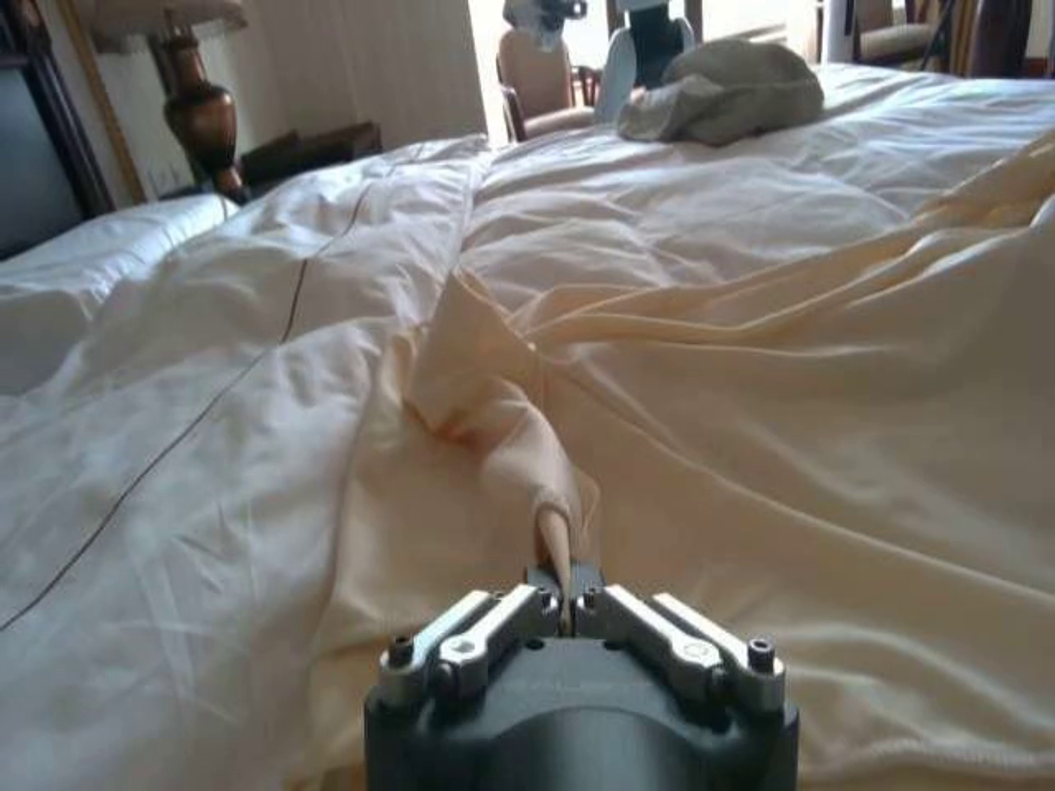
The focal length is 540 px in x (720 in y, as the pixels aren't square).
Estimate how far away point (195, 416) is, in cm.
43.6
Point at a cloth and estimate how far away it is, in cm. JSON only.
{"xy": [734, 89], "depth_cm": 108.4}
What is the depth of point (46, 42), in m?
1.398
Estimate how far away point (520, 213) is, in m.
0.863
